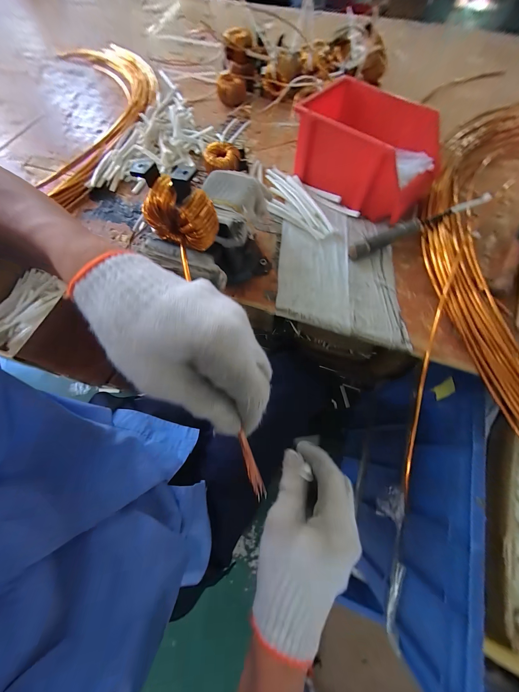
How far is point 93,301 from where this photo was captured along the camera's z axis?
135 millimetres

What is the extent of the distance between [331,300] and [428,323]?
0.505 ft

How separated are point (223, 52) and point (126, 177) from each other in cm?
43.0

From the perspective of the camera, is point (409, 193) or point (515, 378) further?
point (409, 193)

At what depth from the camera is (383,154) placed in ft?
1.176

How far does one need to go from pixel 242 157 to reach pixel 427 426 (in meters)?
0.721

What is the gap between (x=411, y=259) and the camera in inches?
16.33

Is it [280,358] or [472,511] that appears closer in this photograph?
[472,511]

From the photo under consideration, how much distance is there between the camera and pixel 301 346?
1.052 m

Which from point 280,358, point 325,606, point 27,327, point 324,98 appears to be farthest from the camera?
point 280,358

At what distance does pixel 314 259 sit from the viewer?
1.364 ft

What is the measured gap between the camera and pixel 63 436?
240 millimetres

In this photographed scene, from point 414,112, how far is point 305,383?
3.065ft

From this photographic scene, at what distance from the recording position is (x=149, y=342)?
5.11 inches

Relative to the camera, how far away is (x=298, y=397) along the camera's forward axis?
1145mm

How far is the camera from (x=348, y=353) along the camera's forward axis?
39.00 inches

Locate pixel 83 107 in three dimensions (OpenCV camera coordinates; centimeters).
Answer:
(-47.8, -65.0, 62.6)

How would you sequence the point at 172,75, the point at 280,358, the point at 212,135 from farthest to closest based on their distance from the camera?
the point at 280,358 > the point at 172,75 > the point at 212,135

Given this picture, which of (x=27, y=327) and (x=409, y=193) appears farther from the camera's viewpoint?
(x=27, y=327)

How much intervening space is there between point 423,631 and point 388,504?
18.0 centimetres

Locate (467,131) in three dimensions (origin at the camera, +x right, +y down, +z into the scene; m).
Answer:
(0.494, -0.508, 0.545)

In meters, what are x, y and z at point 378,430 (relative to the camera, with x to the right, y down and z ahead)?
(0.397, 0.280, 0.767)

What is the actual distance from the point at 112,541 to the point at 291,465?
216mm
